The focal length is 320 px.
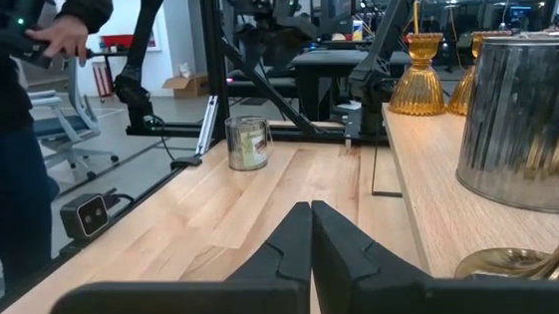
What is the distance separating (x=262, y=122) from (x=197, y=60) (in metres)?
5.740

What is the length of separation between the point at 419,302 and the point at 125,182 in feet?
9.623

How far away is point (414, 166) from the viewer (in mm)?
248

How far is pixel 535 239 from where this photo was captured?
0.517ft

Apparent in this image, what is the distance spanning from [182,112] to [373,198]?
4.767m

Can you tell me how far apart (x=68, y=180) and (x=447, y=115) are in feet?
10.024

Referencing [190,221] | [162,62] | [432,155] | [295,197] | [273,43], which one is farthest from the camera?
[162,62]

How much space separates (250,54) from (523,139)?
20.51 inches

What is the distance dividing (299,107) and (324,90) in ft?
0.385

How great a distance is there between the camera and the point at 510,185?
0.189 meters

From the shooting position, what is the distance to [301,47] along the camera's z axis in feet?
1.857

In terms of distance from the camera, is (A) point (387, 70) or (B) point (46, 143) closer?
(A) point (387, 70)

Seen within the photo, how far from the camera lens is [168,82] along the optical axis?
5670 mm

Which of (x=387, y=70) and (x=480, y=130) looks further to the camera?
(x=387, y=70)

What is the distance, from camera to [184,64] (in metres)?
5.677

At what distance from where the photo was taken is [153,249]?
40.0cm

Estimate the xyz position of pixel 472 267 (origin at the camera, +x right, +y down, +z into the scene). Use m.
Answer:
(0.085, 0.049, 0.140)

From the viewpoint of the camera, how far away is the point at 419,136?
314 millimetres

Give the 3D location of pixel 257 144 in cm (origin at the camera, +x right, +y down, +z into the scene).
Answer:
(-4.1, -2.4, 61.0)

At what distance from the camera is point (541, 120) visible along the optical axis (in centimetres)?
17.2

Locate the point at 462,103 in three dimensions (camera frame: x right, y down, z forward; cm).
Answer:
(21.8, -6.4, 38.2)

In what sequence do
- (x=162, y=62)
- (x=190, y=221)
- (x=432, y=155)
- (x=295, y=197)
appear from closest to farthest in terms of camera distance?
1. (x=432, y=155)
2. (x=190, y=221)
3. (x=295, y=197)
4. (x=162, y=62)

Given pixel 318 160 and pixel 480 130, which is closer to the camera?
pixel 480 130
